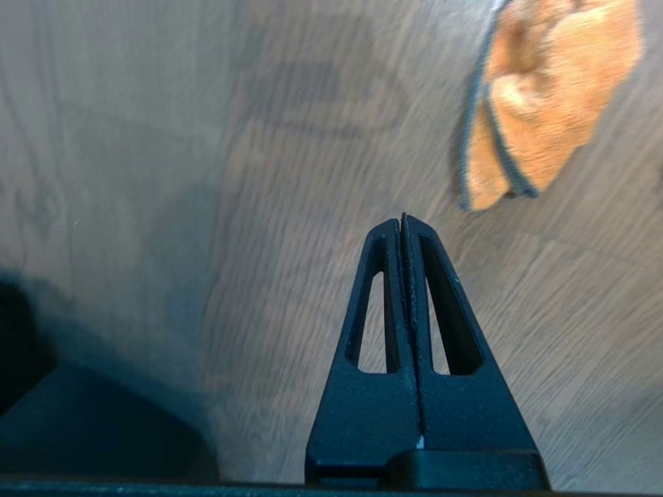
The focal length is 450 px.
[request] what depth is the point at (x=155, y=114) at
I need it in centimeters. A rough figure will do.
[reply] approx. 35 cm
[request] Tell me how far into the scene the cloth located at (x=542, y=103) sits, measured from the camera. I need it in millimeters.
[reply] approx. 252 mm
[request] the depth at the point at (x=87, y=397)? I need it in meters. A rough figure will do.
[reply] approx. 0.43 m
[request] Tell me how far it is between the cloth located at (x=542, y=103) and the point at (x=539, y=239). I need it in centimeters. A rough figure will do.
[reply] approx. 15 cm
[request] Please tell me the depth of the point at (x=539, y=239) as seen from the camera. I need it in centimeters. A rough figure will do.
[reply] approx. 37 cm
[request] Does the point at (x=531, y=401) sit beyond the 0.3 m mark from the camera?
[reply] yes
